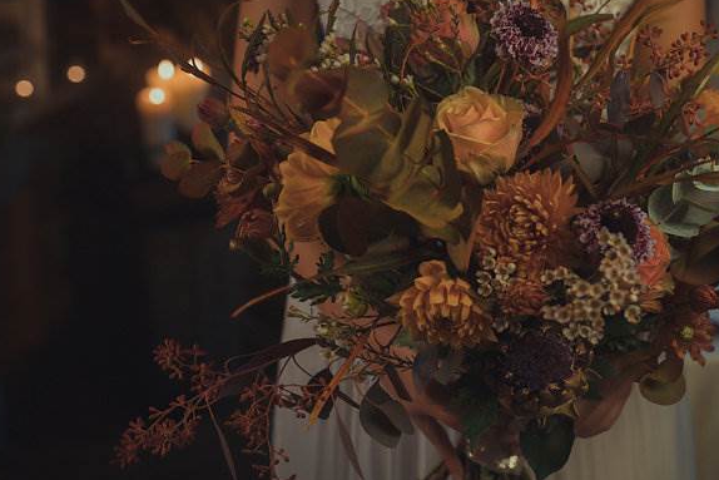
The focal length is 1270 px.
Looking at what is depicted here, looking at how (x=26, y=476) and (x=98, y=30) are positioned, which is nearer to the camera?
(x=26, y=476)

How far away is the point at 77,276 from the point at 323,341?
361cm

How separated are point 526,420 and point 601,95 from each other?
0.31 m

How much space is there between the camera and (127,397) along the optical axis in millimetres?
4026

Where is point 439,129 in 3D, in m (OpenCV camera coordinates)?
(0.06, -0.08, 0.93)

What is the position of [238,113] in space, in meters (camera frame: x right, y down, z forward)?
(-0.10, -0.11, 1.07)

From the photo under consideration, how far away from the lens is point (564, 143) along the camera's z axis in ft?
3.22

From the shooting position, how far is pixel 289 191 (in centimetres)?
96

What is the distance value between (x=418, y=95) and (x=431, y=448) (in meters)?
0.55

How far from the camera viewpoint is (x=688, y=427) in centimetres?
157

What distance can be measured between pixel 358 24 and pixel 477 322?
0.31m

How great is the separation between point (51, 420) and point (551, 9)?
3154mm

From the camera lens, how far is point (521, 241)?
94 cm

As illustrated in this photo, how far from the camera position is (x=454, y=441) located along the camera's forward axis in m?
1.40

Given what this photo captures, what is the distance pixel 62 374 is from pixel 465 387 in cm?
330

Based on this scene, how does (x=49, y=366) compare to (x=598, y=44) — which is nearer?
(x=598, y=44)

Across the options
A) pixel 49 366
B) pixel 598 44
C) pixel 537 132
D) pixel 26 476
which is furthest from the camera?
pixel 49 366

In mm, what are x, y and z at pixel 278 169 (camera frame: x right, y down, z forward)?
(-65, -57, 1029)

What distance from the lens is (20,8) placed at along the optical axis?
13.9 ft

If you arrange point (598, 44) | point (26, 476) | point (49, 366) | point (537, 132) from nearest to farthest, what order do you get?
point (537, 132) → point (598, 44) → point (26, 476) → point (49, 366)

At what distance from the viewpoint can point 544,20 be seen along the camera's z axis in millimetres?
966

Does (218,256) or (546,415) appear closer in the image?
(546,415)

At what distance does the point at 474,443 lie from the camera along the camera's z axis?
1.09 meters
